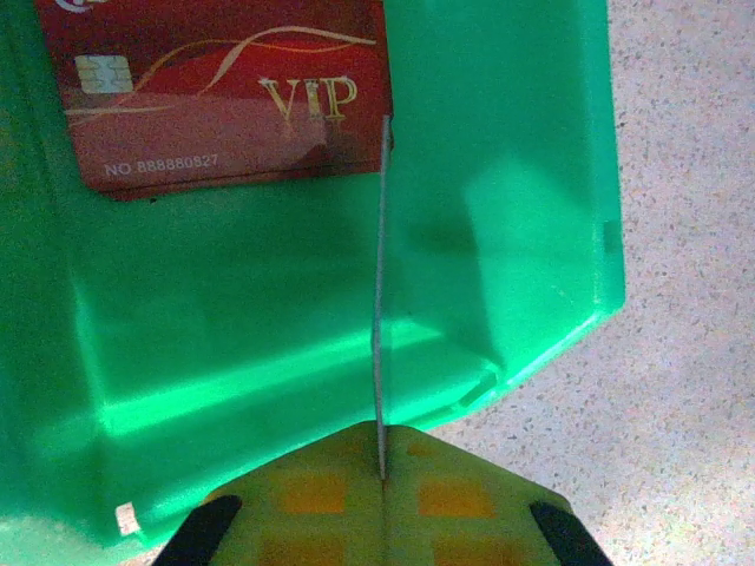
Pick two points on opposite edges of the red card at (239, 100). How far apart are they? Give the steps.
Physical size: about 8.7 cm
Opposite edges: (61, 100), (391, 100)
Size in the image = 391 - 61 = 330 px
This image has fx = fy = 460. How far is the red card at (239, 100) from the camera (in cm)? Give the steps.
Depth = focal length * physical size / size in the image = 460 * 8.7 / 330 = 12.1 cm
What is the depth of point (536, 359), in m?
0.118
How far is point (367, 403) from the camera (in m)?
0.124
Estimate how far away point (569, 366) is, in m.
0.213
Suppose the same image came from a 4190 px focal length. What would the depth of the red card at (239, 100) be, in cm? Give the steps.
Depth = focal length * physical size / size in the image = 4190 * 8.7 / 330 = 110.5 cm
